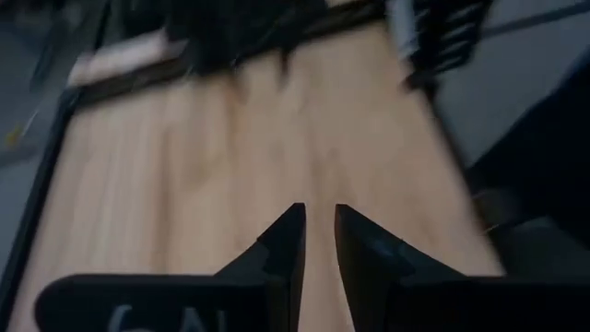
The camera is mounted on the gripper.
Camera distance of pixel column 211, row 71? A rough figure will do. Use a full sentence.
Seen from the camera, pixel column 211, row 71 lies at a depth of 65 centimetres.
In this picture, how far from the camera is pixel column 26, row 104? A rough figure will do. Use a full sentence.
The camera's distance to pixel column 26, row 104 comes out to 235 centimetres.
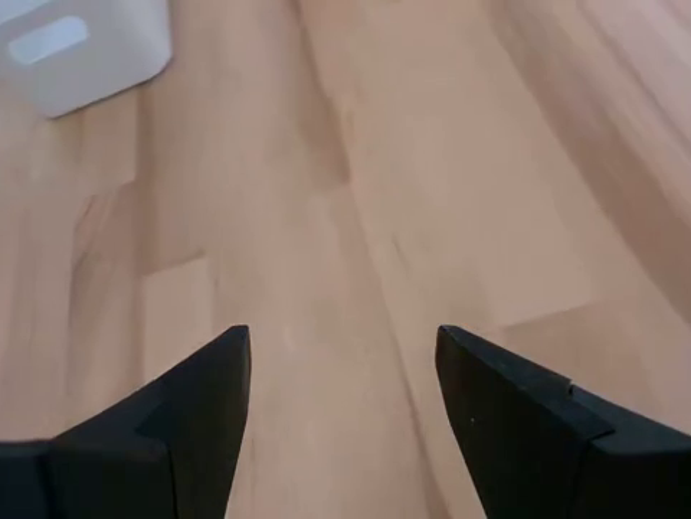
Camera distance of pixel column 321, row 216? A rough figure will do. Use a full sentence.
Seen from the camera, pixel column 321, row 216 lies at a depth of 26 centimetres.
In this picture, how far from the camera is pixel column 506, row 195? A rough figure will do. Use a full sentence.
The camera's distance to pixel column 506, row 195 comes out to 24 centimetres.
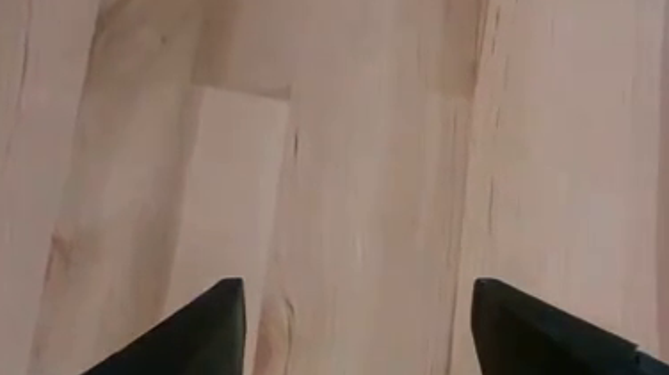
Camera distance of pixel column 468, row 32? A rough figure will do. Use a full sentence.
Seen from the camera, pixel column 468, row 32 lies at a depth of 30 centimetres.
In this picture, how far from the camera is pixel column 143, row 31? A rough figure will do. Use a full sentence.
The camera's distance to pixel column 143, row 31 comes out to 26 centimetres.
